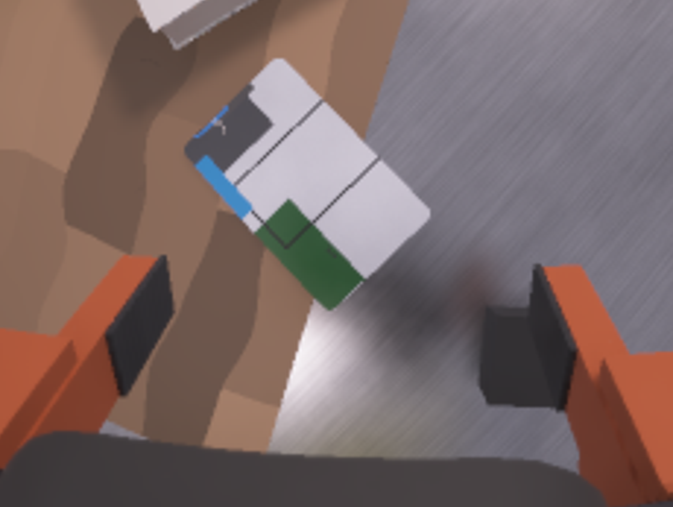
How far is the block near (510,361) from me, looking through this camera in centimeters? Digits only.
20.3
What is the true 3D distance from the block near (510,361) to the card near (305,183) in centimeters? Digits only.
9.9
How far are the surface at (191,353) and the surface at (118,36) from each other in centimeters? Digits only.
13.4
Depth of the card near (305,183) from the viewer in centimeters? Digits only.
23.9
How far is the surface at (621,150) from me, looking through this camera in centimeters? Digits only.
22.6
